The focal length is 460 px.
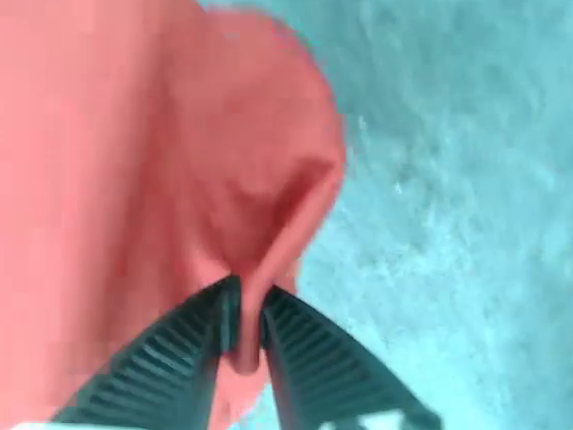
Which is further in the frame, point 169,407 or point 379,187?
point 379,187

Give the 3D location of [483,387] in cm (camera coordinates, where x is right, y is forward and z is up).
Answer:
(8.0, 19.6, -7.1)

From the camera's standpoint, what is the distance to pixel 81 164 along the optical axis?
0.14 meters

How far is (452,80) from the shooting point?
0.512ft

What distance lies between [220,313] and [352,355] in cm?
3.6

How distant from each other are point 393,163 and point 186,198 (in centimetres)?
7.4

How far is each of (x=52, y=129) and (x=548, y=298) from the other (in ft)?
0.61

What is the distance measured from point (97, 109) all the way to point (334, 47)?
0.257 ft

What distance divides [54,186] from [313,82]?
8.6cm

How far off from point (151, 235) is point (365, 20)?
0.10 meters

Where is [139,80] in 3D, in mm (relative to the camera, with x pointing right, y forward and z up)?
(-44, 135, 40)

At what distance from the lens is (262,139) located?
0.14 m

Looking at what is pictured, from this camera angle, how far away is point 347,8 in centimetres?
14.9

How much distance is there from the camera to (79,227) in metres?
0.14

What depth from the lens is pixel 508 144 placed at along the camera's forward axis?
0.537 feet

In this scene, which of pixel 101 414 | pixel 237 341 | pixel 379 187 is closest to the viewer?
pixel 101 414

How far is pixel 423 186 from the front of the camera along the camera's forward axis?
0.557 feet

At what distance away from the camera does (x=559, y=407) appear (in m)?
0.20

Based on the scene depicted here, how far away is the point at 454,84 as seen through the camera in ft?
0.51

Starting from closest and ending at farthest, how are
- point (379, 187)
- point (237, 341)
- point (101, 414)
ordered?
point (101, 414) → point (237, 341) → point (379, 187)

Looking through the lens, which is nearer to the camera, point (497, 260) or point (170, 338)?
point (170, 338)

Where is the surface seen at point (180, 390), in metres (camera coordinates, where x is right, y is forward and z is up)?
(-0.020, 0.086, -0.033)

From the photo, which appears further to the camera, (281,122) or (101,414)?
(281,122)
